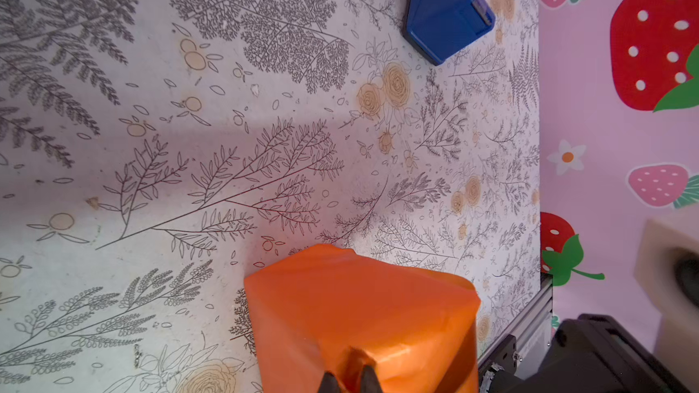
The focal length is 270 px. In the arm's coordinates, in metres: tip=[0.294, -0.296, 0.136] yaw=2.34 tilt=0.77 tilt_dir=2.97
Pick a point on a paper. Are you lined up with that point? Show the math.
Paper: pixel (361, 306)
Going straight down, the gripper lands at: (305, 339)
Error right in the picture: about 0.022 m
Error up in the picture: about 0.012 m
Picture right, in the arm's axes = (cos(yaw), sin(yaw)) = (cos(2.34), sin(2.34)) = (-0.696, 0.718)
Picture up, in the arm's axes = (-sin(yaw), cos(yaw)) = (-0.718, -0.696)
Move = error right * picture right + error up * picture up = 0.022 * (-0.696, 0.718) + 0.012 * (-0.718, -0.696) = (-0.024, 0.007) m
New position = tip + move = (0.294, -0.296) + (-0.024, 0.007) = (0.270, -0.289) m
Distance to move = sqrt((-0.024)^2 + 0.007^2) = 0.025 m
Lined up (within 0.02 m)? 0.025 >= 0.02, so no
